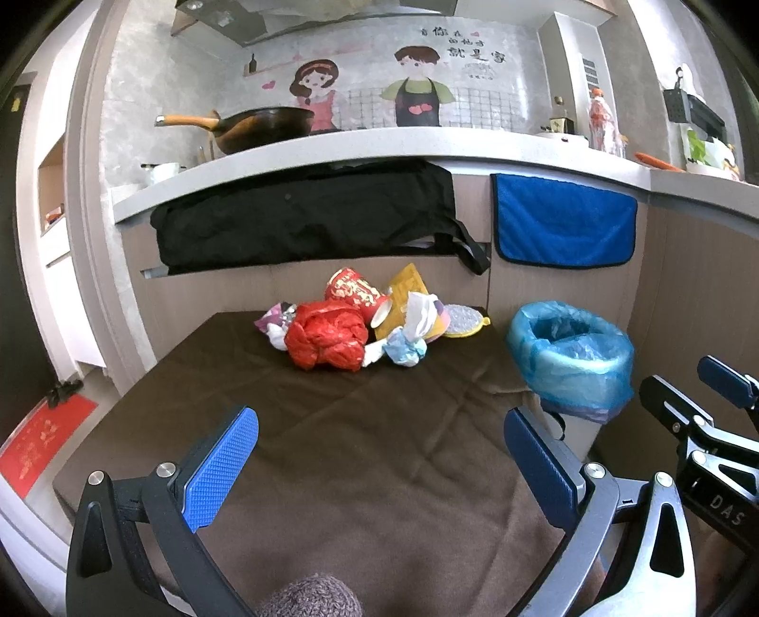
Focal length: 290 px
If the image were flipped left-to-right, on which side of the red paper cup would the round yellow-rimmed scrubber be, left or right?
left
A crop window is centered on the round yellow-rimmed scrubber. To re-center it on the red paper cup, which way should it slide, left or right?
left
